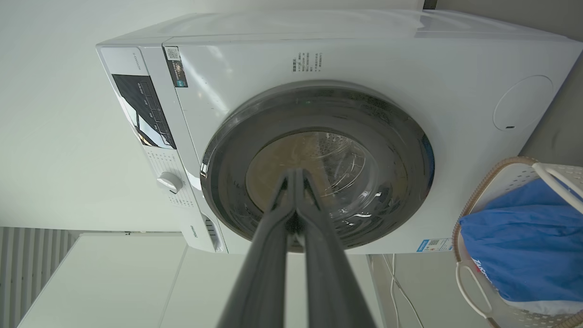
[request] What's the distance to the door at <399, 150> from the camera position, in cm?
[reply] 43.4 cm
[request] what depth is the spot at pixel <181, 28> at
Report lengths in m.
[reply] 0.456 m
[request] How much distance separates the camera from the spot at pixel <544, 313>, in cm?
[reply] 38.7 cm
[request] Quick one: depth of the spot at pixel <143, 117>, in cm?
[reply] 45.4 cm
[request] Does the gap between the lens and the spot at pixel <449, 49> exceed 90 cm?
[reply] nope
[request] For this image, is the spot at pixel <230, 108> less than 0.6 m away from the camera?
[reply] yep
